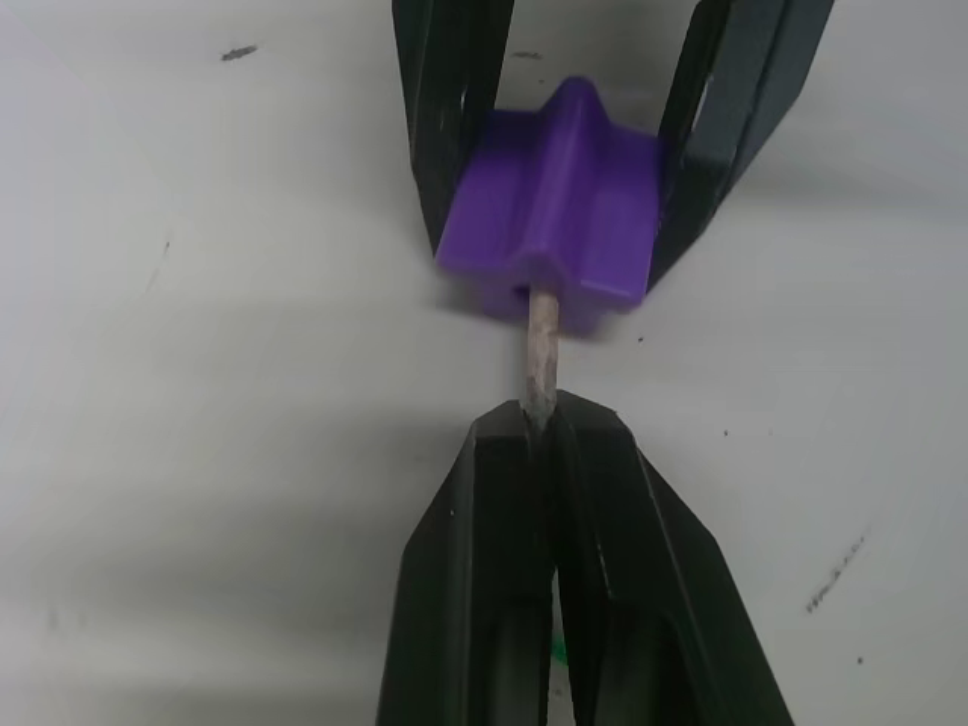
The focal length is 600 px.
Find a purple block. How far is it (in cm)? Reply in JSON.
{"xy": [555, 203], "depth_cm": 8.4}
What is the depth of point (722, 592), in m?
0.06
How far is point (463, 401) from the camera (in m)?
0.10
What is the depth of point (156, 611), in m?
0.10
